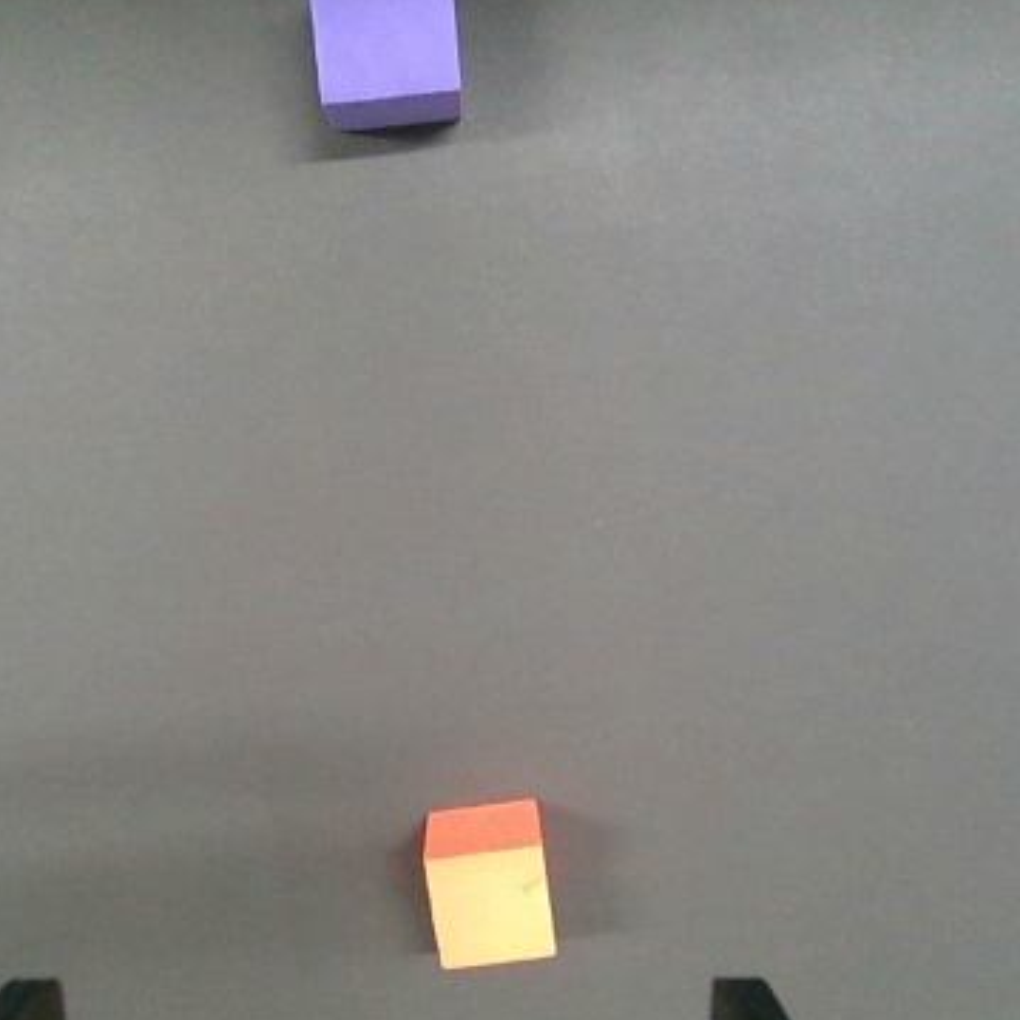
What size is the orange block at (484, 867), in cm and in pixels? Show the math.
True size ≈ 8.0 cm
Opposite edges: (477, 808), (497, 960)
Size in the image = √((497 - 477)² + (960 - 808)²) = 153 px
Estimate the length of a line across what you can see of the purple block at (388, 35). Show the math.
True size ≈ 6.0 cm
Opposite edges: (316, 42), (455, 29)
Size in the image = √((455 - 316)² + (42 - 29)²) = 140 px
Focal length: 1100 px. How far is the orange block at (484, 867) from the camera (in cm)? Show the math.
Depth = focal length × true size / size in the image = 1100 × 8.0 / 153 = 57.5 cm
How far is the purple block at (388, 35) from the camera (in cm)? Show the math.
Depth = focal length × true size / size in the image = 1100 × 6.0 / 140 = 47.1 cm
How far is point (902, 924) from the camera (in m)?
0.618
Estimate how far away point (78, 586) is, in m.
0.585
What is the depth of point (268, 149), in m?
0.530
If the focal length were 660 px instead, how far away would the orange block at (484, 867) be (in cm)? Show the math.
Depth = focal length × true size / size in the image = 660 × 8.0 / 153 = 34.5 cm
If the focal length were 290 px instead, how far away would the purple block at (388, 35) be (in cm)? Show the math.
Depth = focal length × true size / size in the image = 290 × 6.0 / 140 = 12.4 cm
